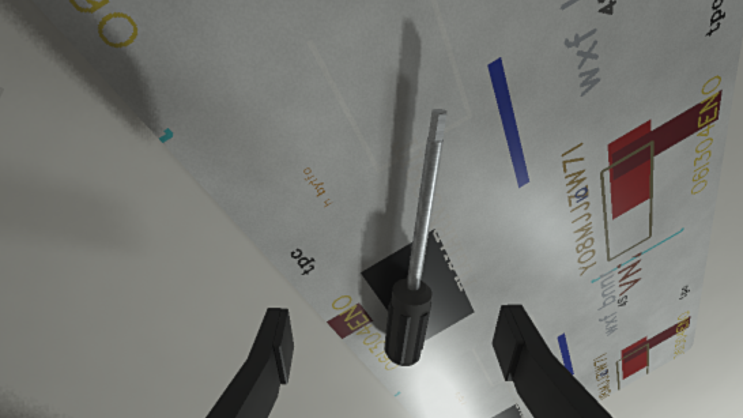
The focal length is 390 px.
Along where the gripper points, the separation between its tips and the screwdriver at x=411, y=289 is 1.3 inches.
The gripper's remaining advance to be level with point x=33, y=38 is 0.6 inches.
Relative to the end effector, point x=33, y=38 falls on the left.
